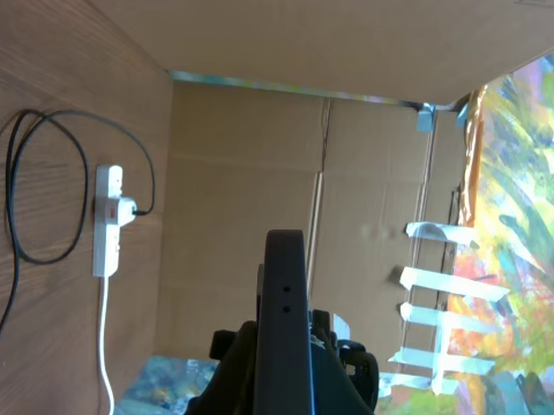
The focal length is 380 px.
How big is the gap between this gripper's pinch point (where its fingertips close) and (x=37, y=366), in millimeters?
614

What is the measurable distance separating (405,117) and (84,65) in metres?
0.803

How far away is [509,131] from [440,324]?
596 mm

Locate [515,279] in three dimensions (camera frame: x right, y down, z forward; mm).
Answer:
(710, 215, 1086)

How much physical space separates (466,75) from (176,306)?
96.4cm

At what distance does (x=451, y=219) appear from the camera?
1.069 metres

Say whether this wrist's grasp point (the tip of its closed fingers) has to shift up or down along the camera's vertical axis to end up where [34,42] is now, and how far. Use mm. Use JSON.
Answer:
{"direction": "up", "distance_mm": 243}

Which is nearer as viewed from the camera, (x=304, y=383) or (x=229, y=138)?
(x=304, y=383)

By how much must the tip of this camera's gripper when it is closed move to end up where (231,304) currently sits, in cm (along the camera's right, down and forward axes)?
(-13.6, 25.4, 101.6)

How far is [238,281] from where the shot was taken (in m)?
1.103

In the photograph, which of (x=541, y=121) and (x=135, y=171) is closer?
(x=135, y=171)

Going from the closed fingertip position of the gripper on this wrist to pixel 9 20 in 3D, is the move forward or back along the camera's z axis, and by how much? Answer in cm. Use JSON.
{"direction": "forward", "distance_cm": 34.2}

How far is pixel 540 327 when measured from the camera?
110.3cm

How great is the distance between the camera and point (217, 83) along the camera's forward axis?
104.8 cm

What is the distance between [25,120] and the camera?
479 millimetres

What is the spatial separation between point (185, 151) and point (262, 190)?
0.802ft

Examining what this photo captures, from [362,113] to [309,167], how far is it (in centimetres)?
21.3

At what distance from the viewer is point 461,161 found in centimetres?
105.4

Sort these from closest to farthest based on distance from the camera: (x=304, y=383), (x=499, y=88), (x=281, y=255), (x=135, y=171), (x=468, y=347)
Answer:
(x=304, y=383) → (x=281, y=255) → (x=135, y=171) → (x=499, y=88) → (x=468, y=347)

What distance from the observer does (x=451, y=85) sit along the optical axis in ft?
2.821

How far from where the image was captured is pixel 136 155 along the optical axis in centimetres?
85.0

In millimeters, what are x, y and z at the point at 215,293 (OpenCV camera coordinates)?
(-181, 253, 1109)

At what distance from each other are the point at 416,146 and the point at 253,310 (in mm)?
669

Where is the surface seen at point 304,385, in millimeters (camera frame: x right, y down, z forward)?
(5, 33, 69)

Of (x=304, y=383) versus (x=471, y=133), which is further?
(x=471, y=133)

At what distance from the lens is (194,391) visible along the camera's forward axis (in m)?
1.140

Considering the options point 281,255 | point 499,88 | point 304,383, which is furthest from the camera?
point 499,88
